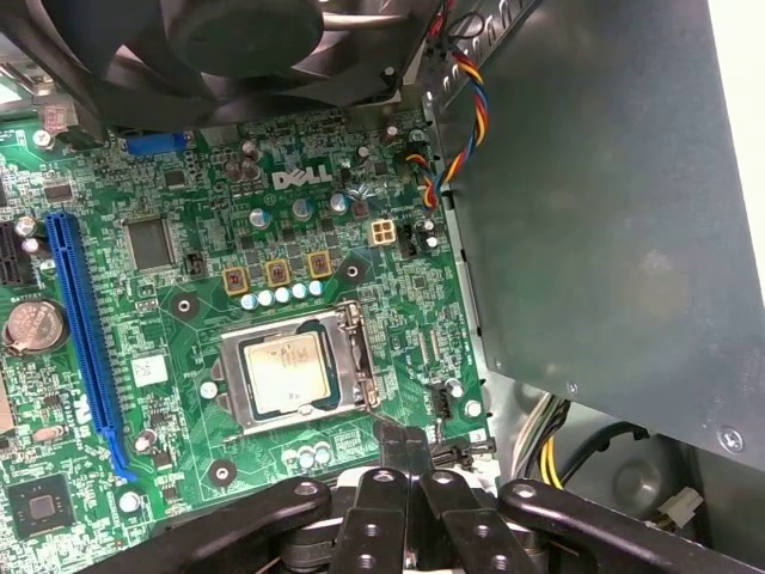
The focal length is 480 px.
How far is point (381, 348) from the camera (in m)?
0.22
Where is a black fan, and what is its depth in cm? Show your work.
Location: (239, 48)
Edge pixels: (41, 65), (407, 65)
Size in pixels = 407 - 41 = 366 px
Physical size: about 9.6 cm
Depth = focal length * physical size / size in pixels = 480 * 9.6 / 366 = 12.6 cm
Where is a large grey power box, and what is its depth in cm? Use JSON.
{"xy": [597, 205], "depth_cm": 13.4}
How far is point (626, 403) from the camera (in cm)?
13.9
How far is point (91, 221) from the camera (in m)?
0.20
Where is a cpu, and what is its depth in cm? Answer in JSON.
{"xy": [287, 371], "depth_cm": 20.8}
